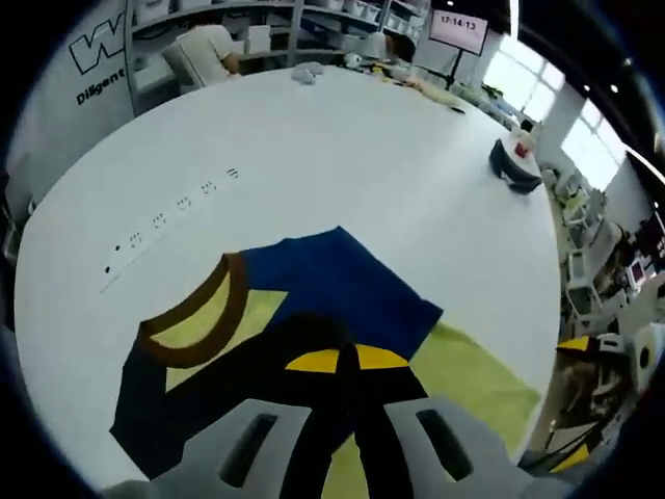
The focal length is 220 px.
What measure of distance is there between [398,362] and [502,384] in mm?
224

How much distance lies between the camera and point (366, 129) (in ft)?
1.378

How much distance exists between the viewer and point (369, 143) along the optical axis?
0.383 m

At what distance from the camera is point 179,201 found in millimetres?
238

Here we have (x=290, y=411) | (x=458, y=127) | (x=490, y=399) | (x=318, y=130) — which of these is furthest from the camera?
(x=458, y=127)

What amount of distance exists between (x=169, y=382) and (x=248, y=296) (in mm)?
118

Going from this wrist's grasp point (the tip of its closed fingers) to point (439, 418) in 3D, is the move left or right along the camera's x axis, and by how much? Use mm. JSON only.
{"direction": "right", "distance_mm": 33}

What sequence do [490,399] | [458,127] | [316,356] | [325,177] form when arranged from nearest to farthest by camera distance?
[316,356] → [490,399] → [325,177] → [458,127]

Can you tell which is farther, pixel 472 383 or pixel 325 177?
pixel 325 177

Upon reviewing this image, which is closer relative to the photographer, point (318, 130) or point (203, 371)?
point (203, 371)

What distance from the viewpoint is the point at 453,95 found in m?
1.089

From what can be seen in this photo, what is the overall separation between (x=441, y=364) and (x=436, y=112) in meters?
0.831

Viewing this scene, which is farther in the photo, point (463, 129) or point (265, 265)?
point (463, 129)

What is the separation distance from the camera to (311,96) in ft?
1.641

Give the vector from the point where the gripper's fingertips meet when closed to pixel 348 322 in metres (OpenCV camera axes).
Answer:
(0.013, 0.016, 0.068)

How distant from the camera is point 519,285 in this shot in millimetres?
263

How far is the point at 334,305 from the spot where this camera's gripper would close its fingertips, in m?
0.073

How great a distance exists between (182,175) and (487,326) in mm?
479

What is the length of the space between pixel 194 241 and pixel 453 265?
0.317 meters

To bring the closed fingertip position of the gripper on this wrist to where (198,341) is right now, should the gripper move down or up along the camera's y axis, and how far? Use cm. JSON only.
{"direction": "down", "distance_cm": 3.1}

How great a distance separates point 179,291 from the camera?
178 millimetres

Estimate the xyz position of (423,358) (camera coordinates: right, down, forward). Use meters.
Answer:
(0.084, 0.106, 0.186)

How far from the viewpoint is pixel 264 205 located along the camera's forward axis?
257mm

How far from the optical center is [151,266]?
183 millimetres

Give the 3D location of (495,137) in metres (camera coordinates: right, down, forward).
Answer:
(0.722, -0.512, 0.721)

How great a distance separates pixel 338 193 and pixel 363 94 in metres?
0.531

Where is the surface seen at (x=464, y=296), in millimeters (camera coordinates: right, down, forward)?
(157, 58, 235)
